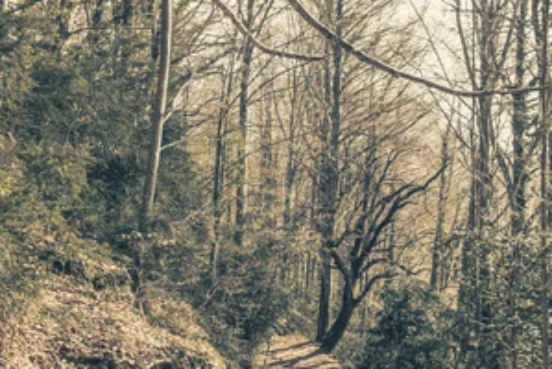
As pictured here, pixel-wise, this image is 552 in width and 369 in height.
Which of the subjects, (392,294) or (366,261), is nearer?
(392,294)

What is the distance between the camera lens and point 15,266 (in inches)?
325

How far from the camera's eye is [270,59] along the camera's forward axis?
84.9 feet

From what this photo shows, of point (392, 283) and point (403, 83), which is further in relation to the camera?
point (403, 83)

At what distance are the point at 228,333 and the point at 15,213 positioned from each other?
6901 millimetres

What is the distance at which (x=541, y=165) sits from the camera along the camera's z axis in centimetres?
1255

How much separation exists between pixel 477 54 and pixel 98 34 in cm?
964

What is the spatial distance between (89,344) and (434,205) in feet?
79.6

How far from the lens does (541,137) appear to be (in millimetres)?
9508

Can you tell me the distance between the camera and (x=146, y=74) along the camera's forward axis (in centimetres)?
1508

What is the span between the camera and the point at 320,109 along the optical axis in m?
25.7

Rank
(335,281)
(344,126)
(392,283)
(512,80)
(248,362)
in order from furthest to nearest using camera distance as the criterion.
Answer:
(335,281) → (344,126) → (392,283) → (512,80) → (248,362)

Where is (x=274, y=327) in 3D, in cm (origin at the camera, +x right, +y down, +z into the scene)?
(-3, 294, 1569)

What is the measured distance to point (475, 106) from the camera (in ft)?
57.8

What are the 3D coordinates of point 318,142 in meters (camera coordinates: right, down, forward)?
(1.45, -1.41, 25.59)

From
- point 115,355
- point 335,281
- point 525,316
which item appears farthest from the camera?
point 335,281

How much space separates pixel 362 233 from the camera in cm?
2333

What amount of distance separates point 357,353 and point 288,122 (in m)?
12.0

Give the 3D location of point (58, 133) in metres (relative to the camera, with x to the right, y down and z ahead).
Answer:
(-3.03, -0.71, 10.72)

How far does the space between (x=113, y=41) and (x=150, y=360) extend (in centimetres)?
589

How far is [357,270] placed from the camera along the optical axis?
2296 cm

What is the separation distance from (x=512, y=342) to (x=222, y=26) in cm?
1152

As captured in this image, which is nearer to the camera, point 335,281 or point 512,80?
point 512,80
